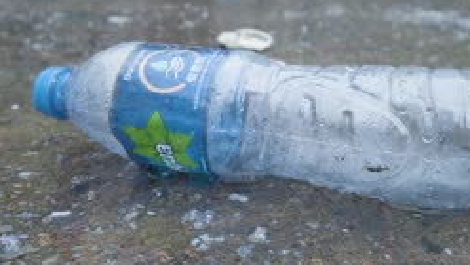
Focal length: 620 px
| the bottle label width, estimated (cm) | 5.7 |
| true distance the bottle label @ (x=166, y=107) to the empty plastic water bottle @ (x=292, y=122) (cm) | 7.0 |
